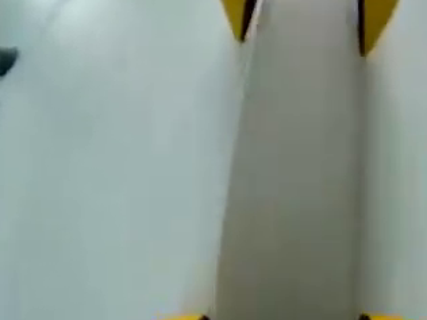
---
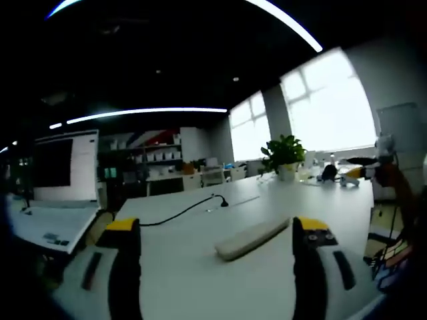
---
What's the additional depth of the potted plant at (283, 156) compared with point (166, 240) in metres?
Close to 0.682 m.
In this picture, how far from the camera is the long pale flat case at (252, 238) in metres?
I'd say 0.284 m.
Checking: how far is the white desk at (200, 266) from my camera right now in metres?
The white desk at (200, 266) sits about 0.228 m away.
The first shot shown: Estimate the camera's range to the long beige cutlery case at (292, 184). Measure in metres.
About 0.103 m from the camera.
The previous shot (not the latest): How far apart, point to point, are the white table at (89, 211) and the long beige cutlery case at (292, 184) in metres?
~0.118 m
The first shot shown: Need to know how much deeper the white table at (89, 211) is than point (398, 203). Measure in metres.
About 0.040 m.
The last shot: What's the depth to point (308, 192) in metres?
That's 0.597 m.
